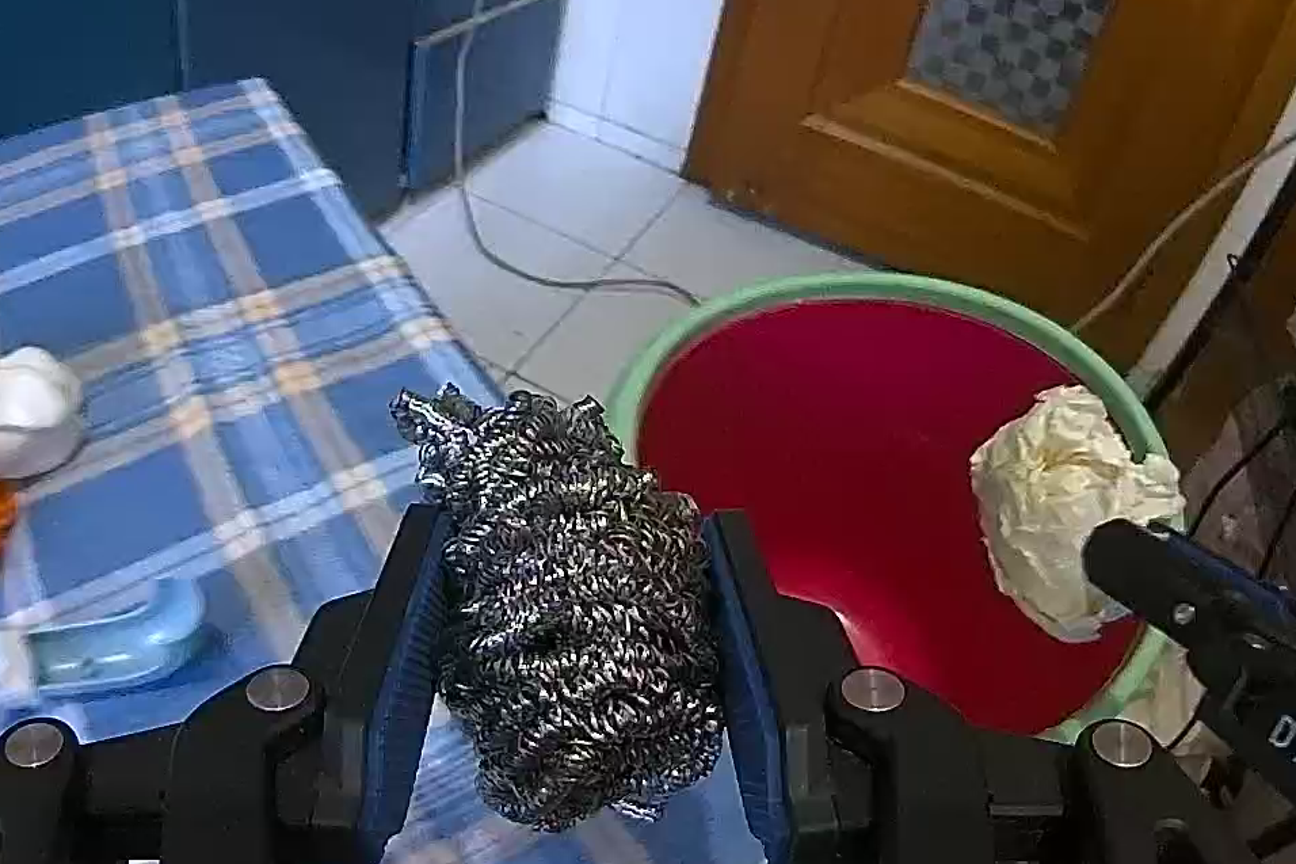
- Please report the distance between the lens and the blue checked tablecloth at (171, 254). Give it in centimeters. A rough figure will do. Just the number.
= 30
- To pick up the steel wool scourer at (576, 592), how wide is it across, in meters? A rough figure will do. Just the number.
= 0.03
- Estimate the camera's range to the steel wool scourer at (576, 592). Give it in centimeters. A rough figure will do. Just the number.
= 9
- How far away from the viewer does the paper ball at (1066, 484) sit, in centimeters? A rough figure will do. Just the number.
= 19
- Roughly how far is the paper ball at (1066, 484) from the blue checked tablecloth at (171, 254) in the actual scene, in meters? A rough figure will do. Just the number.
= 0.31
